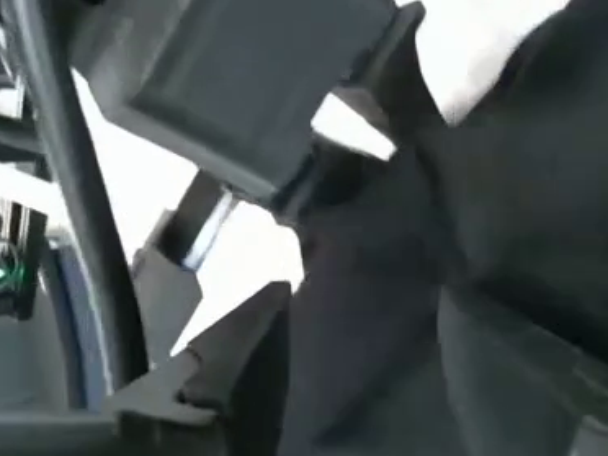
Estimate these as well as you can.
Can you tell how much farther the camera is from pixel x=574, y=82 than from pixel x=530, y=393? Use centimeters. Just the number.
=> 11.4
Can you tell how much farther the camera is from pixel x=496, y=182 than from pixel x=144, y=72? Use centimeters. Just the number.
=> 10.6
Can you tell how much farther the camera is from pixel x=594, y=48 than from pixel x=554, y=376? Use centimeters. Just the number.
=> 11.0
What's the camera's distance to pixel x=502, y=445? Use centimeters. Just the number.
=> 7.7
